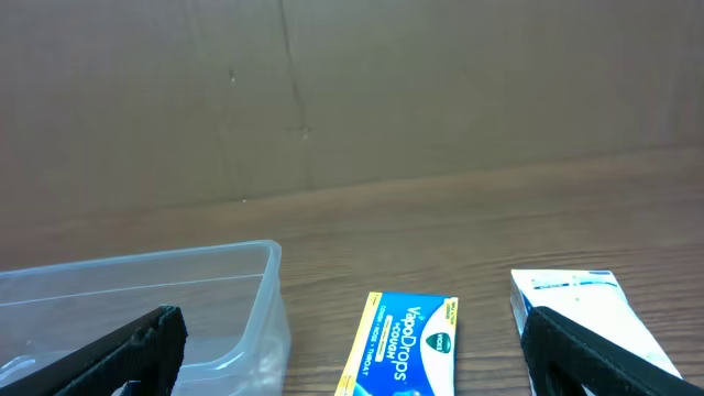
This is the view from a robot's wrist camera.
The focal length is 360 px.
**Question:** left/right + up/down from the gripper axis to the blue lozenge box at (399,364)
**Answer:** You'd move 3.6 cm to the right and 14.6 cm down.

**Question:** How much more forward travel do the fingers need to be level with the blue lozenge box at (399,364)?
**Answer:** 11.2 cm forward.

